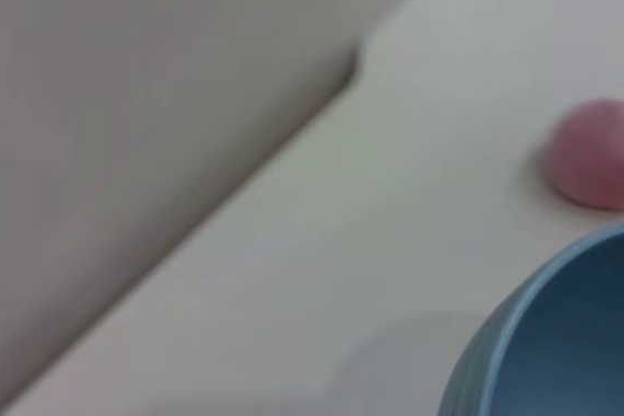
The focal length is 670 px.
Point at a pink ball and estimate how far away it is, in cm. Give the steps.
Pixel: (585, 157)
Edge pixels: (581, 105), (581, 205)
Span in pixels = 205 - 105 = 100 px
True span ≈ 5.6 cm
Distance = focal length · true span / span in pixels = 670 · 5.6 / 100 = 37.5 cm
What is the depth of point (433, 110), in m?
0.444
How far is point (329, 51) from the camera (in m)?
0.503
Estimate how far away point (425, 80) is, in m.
0.463
